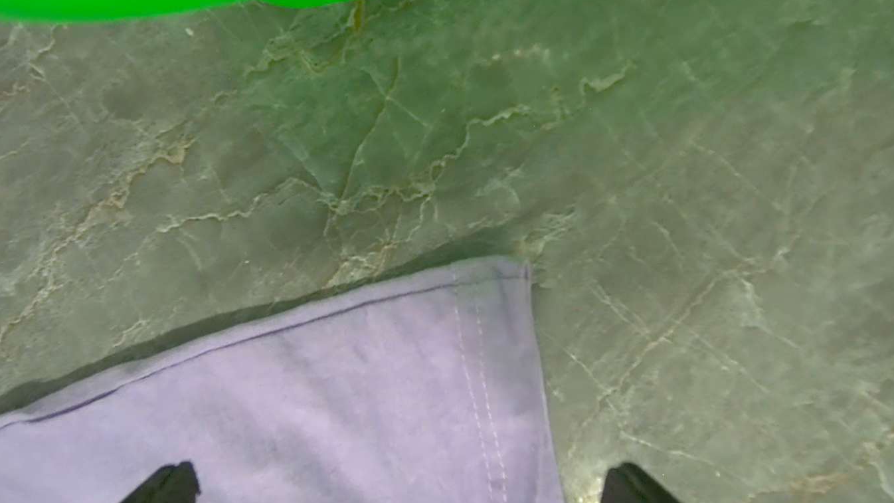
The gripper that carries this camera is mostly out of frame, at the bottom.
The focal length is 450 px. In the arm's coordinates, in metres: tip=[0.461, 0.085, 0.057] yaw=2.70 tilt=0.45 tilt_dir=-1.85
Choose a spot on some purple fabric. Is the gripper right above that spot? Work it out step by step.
Purple fabric: pixel (357, 421)
Spot straight below the gripper: (413, 405)
Error right in the image ≈ -0.017 m
Error up in the image ≈ -0.006 m
Image right, in the arm's axes = (cos(yaw), sin(yaw)) = (cos(2.70), sin(2.70)) = (-0.904, 0.427)
Image up, in the arm's axes = (-sin(yaw), cos(yaw)) = (-0.427, -0.904)
Move = error right × image right + error up × image up = -0.017 × (-0.904, 0.427) + (-0.006) × (-0.427, -0.904) = (0.018, -0.002) m
Target = tip + move = (0.461, 0.085) + (0.018, -0.002) = (0.479, 0.083) m
Distance to move = √(0.018² + (-0.002)²) = 0.018 m
Lined up (within 0.02 m)? 0.018 < 0.02, so yes
